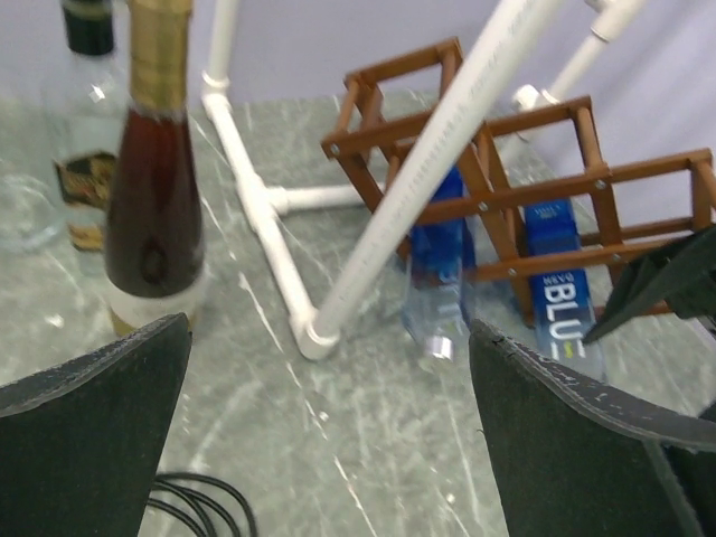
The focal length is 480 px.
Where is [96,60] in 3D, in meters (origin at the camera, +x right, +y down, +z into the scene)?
(-0.170, -0.135, 0.309)

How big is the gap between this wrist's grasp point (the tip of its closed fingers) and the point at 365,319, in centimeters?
39.6

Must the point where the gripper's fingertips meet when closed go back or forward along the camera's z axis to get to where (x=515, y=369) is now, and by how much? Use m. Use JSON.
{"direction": "back", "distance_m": 0.040}

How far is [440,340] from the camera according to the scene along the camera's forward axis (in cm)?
45.1

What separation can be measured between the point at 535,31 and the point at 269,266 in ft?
1.240

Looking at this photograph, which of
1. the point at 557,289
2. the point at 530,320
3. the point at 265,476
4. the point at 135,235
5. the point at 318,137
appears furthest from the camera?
the point at 318,137

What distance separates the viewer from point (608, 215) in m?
0.481

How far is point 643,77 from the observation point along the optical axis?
2.462ft

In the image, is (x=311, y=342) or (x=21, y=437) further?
(x=311, y=342)

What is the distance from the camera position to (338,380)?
48.7 centimetres

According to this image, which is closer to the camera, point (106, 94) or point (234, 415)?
point (106, 94)

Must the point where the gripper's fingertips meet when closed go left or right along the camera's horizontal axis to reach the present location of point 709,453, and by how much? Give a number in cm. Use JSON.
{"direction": "right", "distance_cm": 4.7}

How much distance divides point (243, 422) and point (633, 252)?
419 mm

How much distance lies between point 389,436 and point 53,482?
1.377 ft

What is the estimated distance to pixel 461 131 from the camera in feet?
0.875

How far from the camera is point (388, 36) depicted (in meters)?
0.738

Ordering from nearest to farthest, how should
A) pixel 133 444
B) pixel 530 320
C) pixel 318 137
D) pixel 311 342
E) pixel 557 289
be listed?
pixel 133 444
pixel 311 342
pixel 557 289
pixel 530 320
pixel 318 137

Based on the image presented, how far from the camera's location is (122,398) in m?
0.104

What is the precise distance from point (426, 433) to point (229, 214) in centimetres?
32.7

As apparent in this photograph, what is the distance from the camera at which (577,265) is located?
0.516m

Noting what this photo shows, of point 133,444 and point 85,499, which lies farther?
point 133,444

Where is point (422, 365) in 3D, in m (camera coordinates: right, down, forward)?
(0.070, 0.106, 0.532)

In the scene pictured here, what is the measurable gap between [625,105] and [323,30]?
496 millimetres

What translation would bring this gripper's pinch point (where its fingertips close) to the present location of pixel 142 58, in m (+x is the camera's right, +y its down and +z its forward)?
(-0.096, -0.121, 0.083)

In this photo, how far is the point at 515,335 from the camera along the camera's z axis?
1.973 feet

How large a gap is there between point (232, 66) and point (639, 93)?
621mm

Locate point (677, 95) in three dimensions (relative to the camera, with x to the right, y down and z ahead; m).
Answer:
(0.474, -0.256, 0.721)
